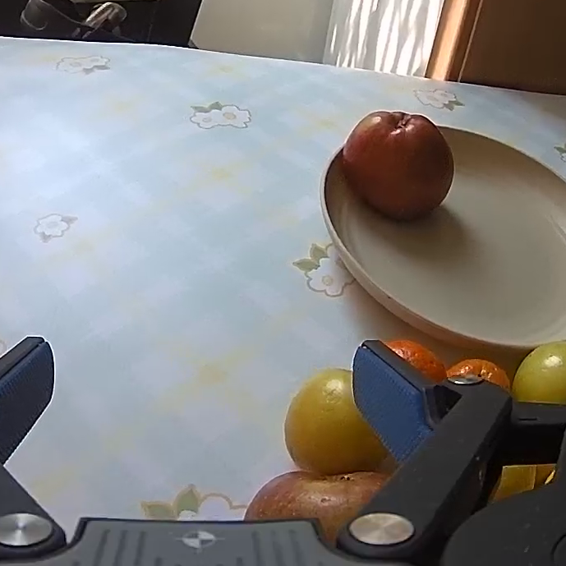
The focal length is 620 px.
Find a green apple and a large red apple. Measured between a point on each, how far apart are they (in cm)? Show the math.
Green apple: pixel (556, 368), depth ≈ 23.5 cm
Large red apple: pixel (397, 157), depth ≈ 34.0 cm
Gap in the image plane ≈ 11.1 cm
Depth gap = 34.0 - 23.5 = 10.5 cm
Straight-line distance = sqrt(gap in the image plane^2 + depth gap^2) = sqrt(11.1^2 + 10.5^2) = 15.3 cm
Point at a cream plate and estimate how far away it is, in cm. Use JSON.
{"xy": [515, 264], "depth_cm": 34.1}
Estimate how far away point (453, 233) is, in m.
0.360
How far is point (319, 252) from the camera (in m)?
0.347
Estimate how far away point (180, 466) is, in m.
0.242
